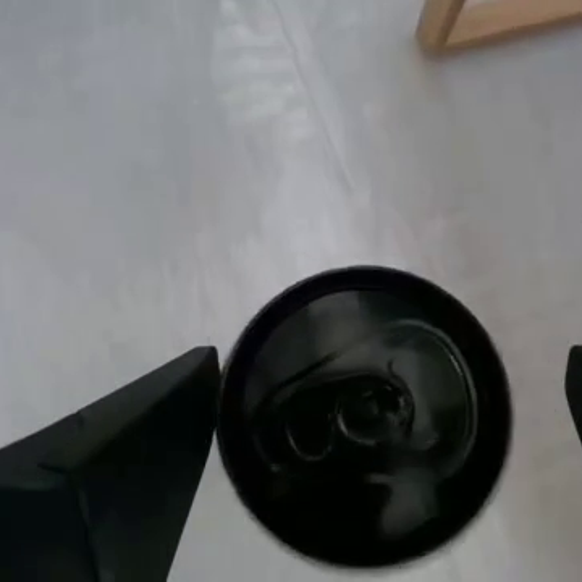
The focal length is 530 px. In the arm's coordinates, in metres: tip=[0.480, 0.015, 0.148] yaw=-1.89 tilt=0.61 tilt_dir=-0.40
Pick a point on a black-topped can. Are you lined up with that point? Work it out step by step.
Black-topped can: at (361, 416)
Where the gripper would land if lowered vertically: (396, 380)
Gap right in the picture: about -0.007 m
Gap up in the picture: about -0.008 m
Picture right, in the arm's axes = (cos(yaw), sin(yaw)) = (cos(-1.89), sin(-1.89)) = (-0.314, -0.949)
Picture up, in the arm's axes = (-sin(yaw), cos(yaw)) = (0.949, -0.314)
Move = gap right * picture right + gap up * picture up = -0.007 * (-0.314, -0.949) + (-0.008) * (0.949, -0.314) = (-0.005, 0.009) m
Target = tip + move = (0.480, 0.015) + (-0.005, 0.009) = (0.475, 0.024) m
Length of the move = sqrt((-0.005)^2 + 0.009^2) = 0.010 m
Lined up (within 0.02 m)? 0.010 < 0.02, so yes
